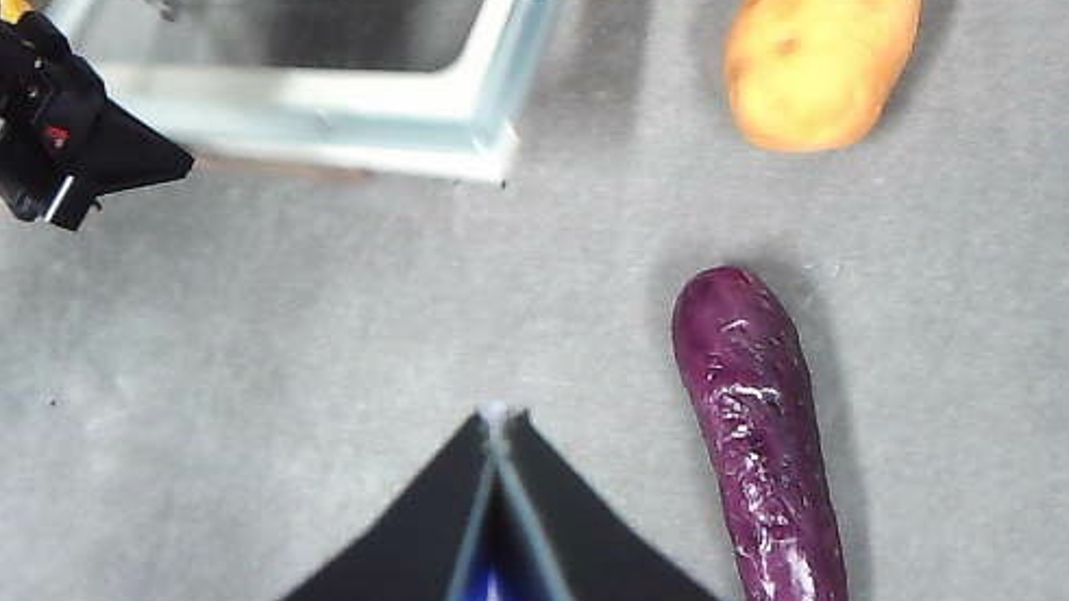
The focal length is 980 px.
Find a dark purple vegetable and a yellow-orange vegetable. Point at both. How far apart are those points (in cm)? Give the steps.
Dark purple vegetable: at (736, 345), depth ≈ 34.4 cm
Yellow-orange vegetable: at (819, 46), depth ≈ 34.7 cm
Difference across the image ≈ 10.9 cm
Depth difference = 34.7 - 34.4 = 0.3 cm
Straight-line distance = √(difference across the image² + depth difference²) = √(10.9² + 0.3²) = 10.9 cm
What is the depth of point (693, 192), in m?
0.411
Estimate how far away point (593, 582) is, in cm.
8.6
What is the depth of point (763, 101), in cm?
35.8
